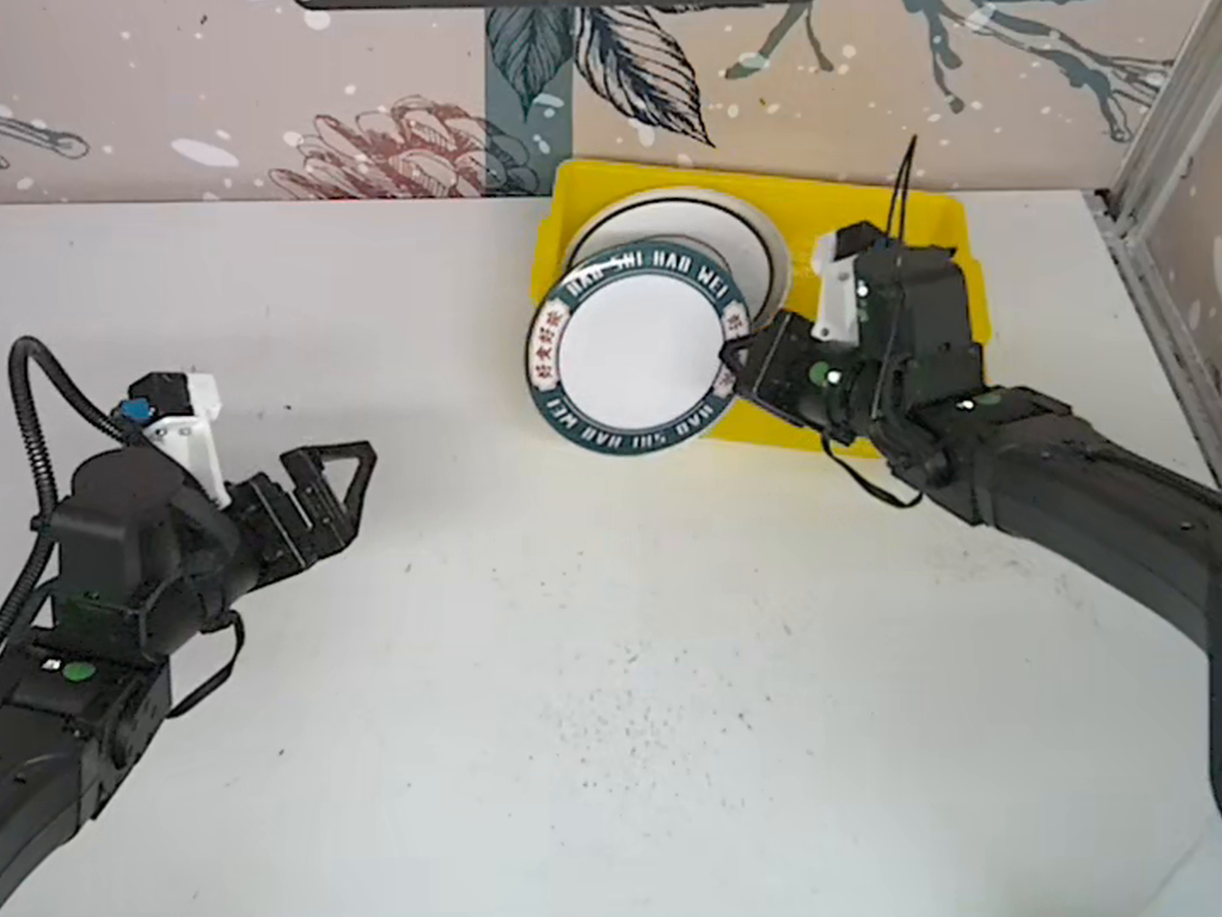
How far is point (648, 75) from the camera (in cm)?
119.5
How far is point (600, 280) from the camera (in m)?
1.012
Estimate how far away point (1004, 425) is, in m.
0.681
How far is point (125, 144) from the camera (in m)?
1.240
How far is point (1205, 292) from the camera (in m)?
1.162
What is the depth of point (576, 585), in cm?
98.0
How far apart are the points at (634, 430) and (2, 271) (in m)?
0.680
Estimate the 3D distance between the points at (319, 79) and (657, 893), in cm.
75.2
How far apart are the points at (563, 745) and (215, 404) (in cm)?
35.7
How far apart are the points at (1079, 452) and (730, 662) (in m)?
0.378
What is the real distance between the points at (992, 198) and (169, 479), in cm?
92.9
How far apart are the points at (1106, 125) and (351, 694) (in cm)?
91.8
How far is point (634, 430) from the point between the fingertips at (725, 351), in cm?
9.2
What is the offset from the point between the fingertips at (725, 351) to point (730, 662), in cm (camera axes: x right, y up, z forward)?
0.2, -23.4, -0.9
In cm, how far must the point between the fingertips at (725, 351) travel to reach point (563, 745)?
31.4
